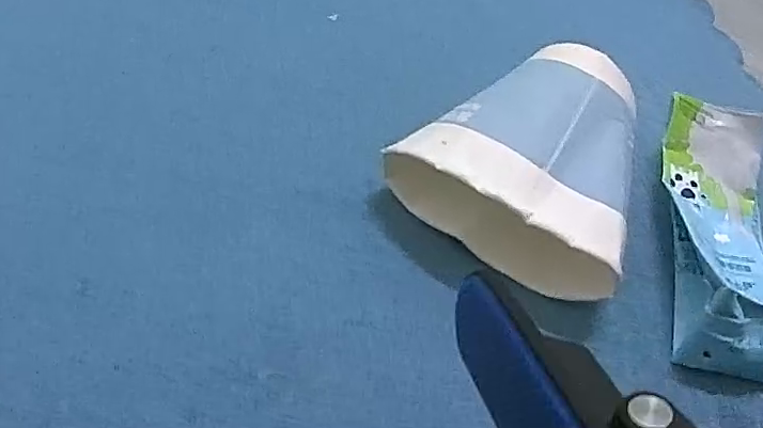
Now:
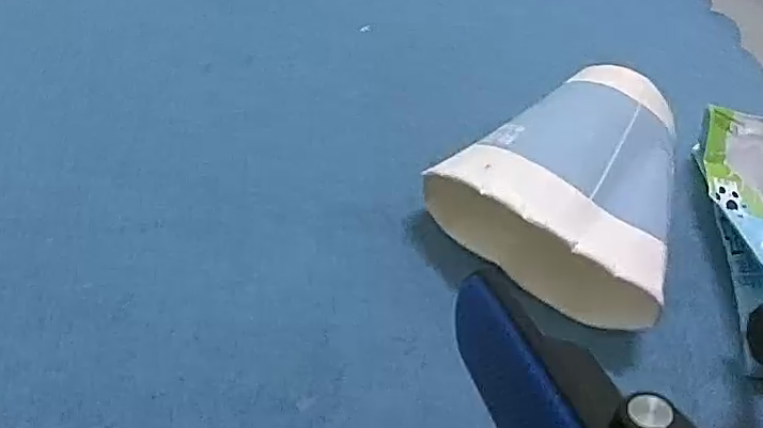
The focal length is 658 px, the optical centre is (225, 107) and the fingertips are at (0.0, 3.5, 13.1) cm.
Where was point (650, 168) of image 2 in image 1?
[607, 141]
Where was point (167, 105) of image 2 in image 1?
[141, 95]
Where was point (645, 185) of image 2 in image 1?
[602, 157]
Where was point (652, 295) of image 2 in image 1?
[610, 265]
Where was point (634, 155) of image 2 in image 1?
[590, 128]
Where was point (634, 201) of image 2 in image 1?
[590, 173]
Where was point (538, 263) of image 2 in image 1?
[498, 237]
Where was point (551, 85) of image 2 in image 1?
[511, 65]
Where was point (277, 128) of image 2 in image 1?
[244, 114]
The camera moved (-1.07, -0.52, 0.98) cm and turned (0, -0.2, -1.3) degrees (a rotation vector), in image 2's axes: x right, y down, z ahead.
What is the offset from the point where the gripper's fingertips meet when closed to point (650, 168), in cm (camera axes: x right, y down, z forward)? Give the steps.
Same point in image 1: (607, 141)
Lens distortion: too large to triangulate
Estimated depth ~ 17.5 cm
Right of the camera ~ 13.3 cm
Down from the camera ~ 1.9 cm
Offset = (right, down, depth) - fingertips = (13.3, 1.9, 17.5) - (0.0, 3.5, 13.1) = (13.3, -1.6, 4.4) cm
Is that point where the fingertips would close? no
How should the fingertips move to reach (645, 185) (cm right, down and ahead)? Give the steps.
Same point in image 1: (602, 157)
Lens distortion: too large to triangulate
Estimated depth ~ 17.1 cm
Right of the camera ~ 12.9 cm
Down from the camera ~ 2.4 cm
Offset = (right, down, depth) - fingertips = (12.9, 2.4, 17.1) - (0.0, 3.5, 13.1) = (12.9, -1.1, 4.0) cm
Is that point where the fingertips would close? no
